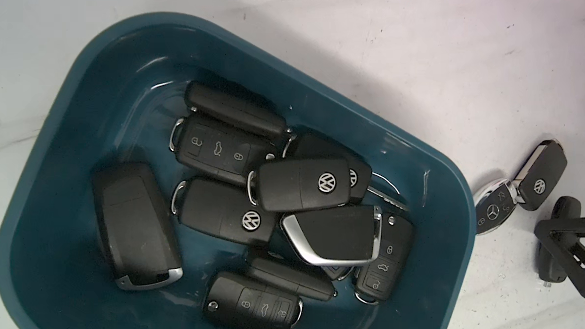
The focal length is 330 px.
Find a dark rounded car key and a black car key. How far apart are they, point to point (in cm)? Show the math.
Dark rounded car key: at (296, 185), depth ≈ 21.2 cm
Black car key: at (250, 306), depth ≈ 22.2 cm
Difference in the image plane ≈ 8.2 cm
Depth difference = 22.2 − 21.2 = 1.0 cm
Distance = √(difference in the image plane² + depth difference²) = √(8.2² + 1.0²) = 8.3 cm
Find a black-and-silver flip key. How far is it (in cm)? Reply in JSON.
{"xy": [332, 236], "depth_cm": 22.4}
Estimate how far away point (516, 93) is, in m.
0.310
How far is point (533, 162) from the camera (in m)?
0.305
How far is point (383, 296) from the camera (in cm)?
25.3
